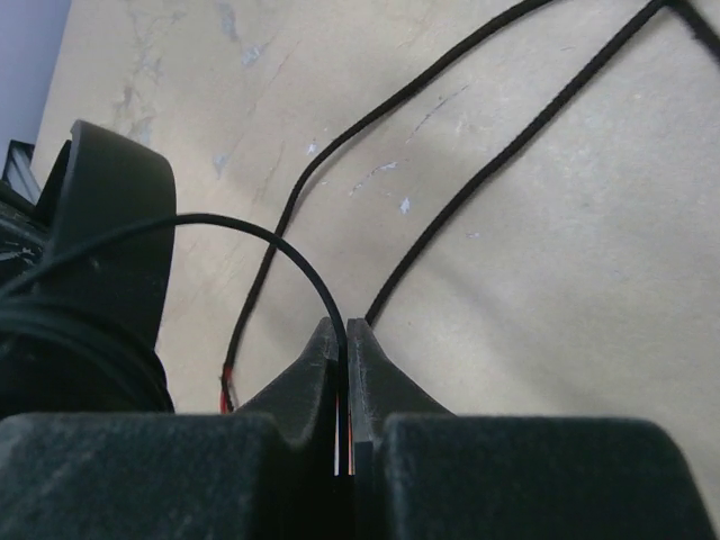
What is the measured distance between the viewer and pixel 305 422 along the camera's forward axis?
0.072m

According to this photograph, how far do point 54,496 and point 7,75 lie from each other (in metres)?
0.676

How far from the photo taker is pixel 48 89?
0.569m

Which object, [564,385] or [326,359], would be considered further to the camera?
[564,385]

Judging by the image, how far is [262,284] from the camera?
288 millimetres

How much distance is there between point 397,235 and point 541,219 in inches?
2.61

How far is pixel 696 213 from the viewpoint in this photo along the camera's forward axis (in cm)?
15.6

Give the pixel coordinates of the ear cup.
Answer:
(113, 219)

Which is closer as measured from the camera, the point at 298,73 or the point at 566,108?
the point at 566,108

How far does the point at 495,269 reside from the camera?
198 millimetres

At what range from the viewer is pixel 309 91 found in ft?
0.882

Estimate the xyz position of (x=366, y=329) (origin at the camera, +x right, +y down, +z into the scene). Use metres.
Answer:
(0.002, 0.016, 0.135)

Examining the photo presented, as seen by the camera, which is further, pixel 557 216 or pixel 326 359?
pixel 557 216

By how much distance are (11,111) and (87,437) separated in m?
0.692

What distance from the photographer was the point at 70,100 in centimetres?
48.8

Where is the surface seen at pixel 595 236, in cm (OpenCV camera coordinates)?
(8.3, -1.2, 17.5)

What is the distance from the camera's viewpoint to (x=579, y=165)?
17.9cm

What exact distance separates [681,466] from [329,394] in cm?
6.3
